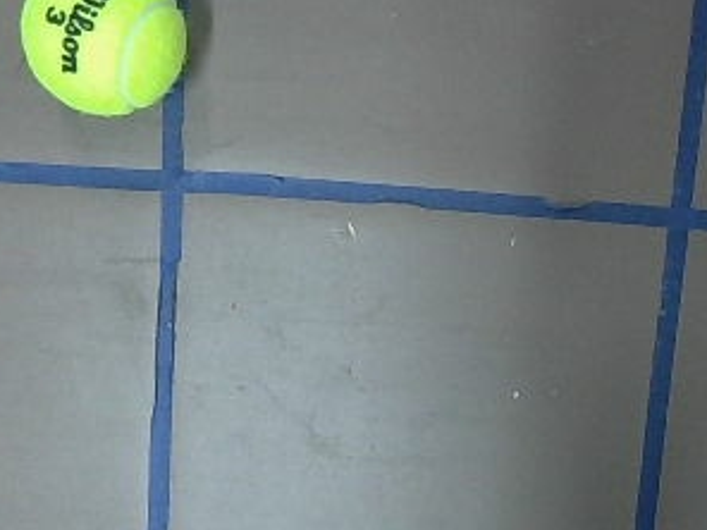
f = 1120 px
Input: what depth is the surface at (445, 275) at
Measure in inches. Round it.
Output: Its depth is about 21in.
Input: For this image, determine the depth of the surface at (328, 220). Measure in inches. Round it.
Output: Somewhere near 21in.
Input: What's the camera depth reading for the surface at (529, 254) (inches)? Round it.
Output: 21in.
